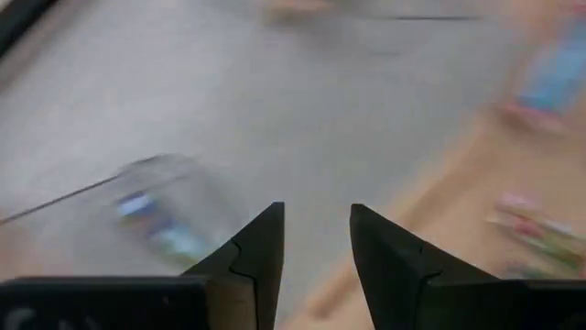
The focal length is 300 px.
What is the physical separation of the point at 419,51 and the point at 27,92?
1.286 ft

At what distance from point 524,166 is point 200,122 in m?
0.344

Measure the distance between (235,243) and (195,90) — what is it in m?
0.255

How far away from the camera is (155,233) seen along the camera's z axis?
29.8cm

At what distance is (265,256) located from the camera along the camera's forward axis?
6.9 centimetres

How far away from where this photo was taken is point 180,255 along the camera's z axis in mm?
300

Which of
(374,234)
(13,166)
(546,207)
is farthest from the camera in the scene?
(546,207)

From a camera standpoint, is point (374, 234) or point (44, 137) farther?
point (44, 137)

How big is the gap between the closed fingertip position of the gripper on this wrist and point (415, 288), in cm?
5.1

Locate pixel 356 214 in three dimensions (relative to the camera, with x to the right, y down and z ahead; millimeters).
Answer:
(20, 15, 98)

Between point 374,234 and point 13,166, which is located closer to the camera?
point 374,234

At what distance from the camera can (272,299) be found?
0.081m

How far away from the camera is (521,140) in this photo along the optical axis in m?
0.314

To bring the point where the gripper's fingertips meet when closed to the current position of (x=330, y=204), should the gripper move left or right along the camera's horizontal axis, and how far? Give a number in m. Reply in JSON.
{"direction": "right", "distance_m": 0.027}

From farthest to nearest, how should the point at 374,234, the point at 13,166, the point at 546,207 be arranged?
the point at 546,207
the point at 13,166
the point at 374,234

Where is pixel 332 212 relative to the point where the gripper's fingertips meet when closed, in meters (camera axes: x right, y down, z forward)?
(0.029, 0.027, 0.197)

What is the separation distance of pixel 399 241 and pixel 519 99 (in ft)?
1.087

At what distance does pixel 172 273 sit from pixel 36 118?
20.3 centimetres

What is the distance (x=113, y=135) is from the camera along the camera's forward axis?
29.2 cm

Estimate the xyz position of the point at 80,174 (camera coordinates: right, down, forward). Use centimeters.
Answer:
(-21.4, 0.7, 29.2)

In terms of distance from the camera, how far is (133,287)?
34 millimetres

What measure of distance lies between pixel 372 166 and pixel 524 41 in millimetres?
208

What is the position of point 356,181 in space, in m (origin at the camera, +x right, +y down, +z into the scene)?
(0.064, 0.014, 0.306)

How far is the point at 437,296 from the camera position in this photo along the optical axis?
5.3 cm

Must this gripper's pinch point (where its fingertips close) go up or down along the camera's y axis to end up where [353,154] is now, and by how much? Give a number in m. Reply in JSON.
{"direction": "up", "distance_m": 0.033}

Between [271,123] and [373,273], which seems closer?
[373,273]

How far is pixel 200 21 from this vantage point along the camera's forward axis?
29.1cm
